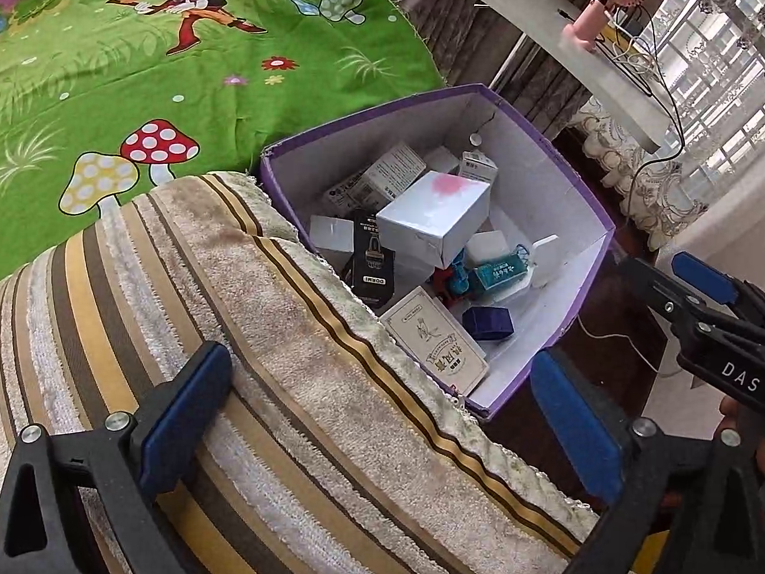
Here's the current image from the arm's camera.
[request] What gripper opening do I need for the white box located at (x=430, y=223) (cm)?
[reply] 6.9 cm
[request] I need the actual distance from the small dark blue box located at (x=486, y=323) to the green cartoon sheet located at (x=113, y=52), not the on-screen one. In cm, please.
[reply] 47.5 cm
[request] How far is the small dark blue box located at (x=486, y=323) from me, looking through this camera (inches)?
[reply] 13.5 in
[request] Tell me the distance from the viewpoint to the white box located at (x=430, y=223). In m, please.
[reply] 0.291 m
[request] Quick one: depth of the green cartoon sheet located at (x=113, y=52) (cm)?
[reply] 26.0 cm
